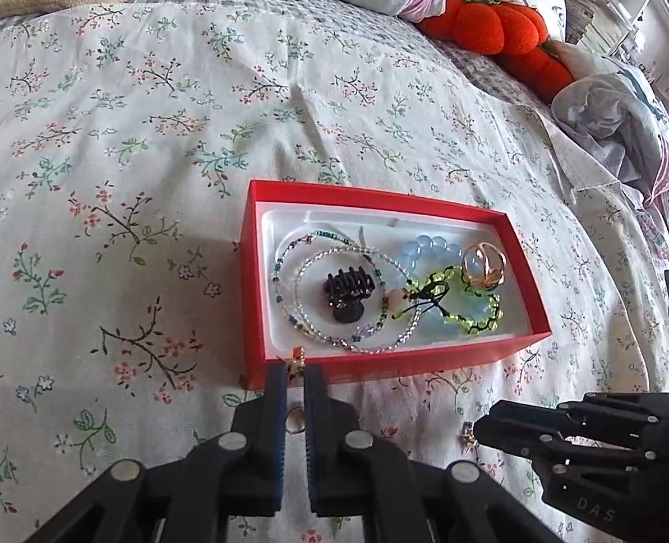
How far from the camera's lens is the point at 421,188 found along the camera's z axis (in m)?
0.290

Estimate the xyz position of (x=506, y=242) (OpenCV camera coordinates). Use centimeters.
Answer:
(12.2, -2.1, 22.2)

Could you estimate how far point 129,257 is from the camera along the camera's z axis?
16.8 centimetres

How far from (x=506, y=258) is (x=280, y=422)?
0.197m

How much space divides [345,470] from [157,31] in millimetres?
409

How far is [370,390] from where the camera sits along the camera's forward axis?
18.8cm

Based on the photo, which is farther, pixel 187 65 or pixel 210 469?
pixel 187 65

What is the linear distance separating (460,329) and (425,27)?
771 millimetres

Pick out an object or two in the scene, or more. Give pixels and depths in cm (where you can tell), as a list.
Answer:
- hair clip (346,294): 15.7 cm
- red box (398,364)
- small earring (294,365): 12.1 cm

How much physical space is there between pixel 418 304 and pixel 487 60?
2.545 feet

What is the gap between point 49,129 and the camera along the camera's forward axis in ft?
0.636

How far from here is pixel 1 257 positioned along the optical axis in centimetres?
13.3

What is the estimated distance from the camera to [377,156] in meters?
0.289

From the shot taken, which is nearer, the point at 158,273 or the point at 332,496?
the point at 332,496

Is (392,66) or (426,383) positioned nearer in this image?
(426,383)

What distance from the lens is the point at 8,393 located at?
10.4cm

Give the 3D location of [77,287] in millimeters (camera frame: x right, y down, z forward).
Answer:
(-137, 7, 149)

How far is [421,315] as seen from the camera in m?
0.169
